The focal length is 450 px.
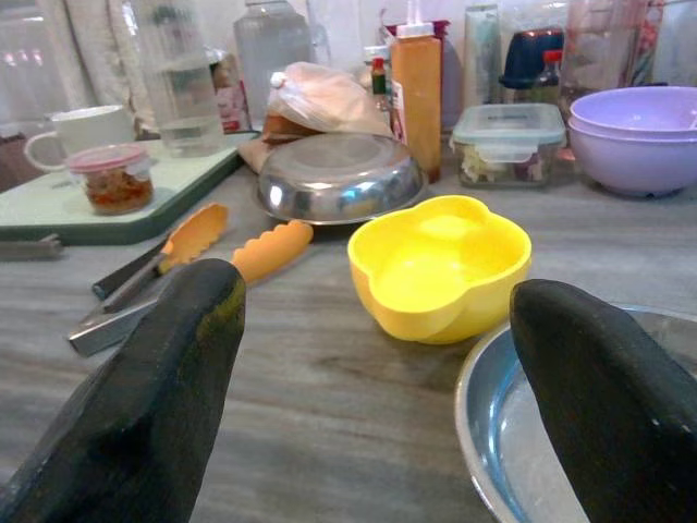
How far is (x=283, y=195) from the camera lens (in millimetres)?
411

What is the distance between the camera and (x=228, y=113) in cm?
77.3

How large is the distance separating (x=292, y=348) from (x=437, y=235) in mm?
131

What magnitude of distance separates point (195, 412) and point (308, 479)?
0.15m

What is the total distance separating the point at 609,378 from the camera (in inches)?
2.61

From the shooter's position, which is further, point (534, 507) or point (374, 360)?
point (374, 360)

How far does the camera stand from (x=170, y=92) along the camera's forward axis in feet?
2.02

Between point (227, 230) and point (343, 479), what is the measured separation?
1.029 ft

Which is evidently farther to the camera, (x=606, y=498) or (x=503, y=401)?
(x=503, y=401)

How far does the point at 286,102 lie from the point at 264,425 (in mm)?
379

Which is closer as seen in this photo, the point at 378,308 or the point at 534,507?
the point at 534,507

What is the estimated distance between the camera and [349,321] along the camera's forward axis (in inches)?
11.91

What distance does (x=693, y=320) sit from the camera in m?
0.22

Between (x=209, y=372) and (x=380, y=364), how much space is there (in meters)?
0.20

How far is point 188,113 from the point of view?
630mm

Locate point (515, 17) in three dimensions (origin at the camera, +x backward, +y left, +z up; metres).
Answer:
(-0.637, -0.241, 0.356)

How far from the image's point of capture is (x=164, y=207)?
0.48 meters

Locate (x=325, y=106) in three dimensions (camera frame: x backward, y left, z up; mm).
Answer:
(-503, 31, 177)

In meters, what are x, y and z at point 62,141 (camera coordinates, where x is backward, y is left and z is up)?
(-0.558, 0.373, 0.153)

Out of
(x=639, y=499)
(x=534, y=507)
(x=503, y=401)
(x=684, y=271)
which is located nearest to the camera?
(x=639, y=499)

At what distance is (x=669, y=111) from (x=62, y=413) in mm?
570

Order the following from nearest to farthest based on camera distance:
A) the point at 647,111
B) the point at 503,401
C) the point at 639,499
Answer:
1. the point at 639,499
2. the point at 503,401
3. the point at 647,111

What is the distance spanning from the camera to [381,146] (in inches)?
18.11
